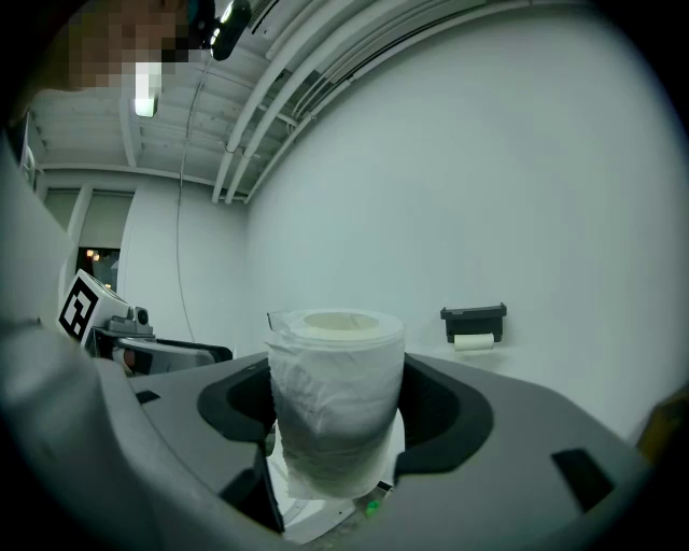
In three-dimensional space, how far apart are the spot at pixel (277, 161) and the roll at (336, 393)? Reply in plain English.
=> A straight line from the spot at pixel (277, 161) to the roll at (336, 393) would be 2064 millimetres long.
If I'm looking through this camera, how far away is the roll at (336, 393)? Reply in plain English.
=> The distance from the camera to the roll at (336, 393) is 59 millimetres.
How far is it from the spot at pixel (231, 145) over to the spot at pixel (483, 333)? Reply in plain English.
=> Between the spot at pixel (231, 145) and the spot at pixel (483, 333), the distance is 2092 millimetres.
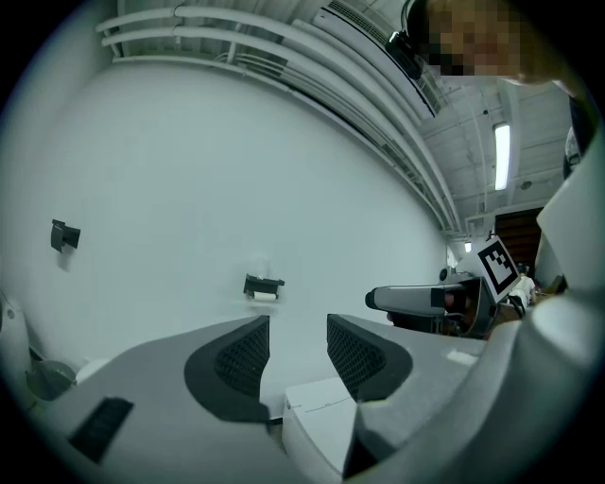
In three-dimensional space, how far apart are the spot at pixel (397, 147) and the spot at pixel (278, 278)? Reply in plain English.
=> A straight line from the spot at pixel (397, 147) to the spot at pixel (278, 278) would be 1843 millimetres long.
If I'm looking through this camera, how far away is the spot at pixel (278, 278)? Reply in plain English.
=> The distance from the camera to the spot at pixel (278, 278) is 745 millimetres.
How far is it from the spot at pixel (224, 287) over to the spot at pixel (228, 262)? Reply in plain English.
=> Between the spot at pixel (224, 287) and the spot at pixel (228, 262), the distance is 123 millimetres.
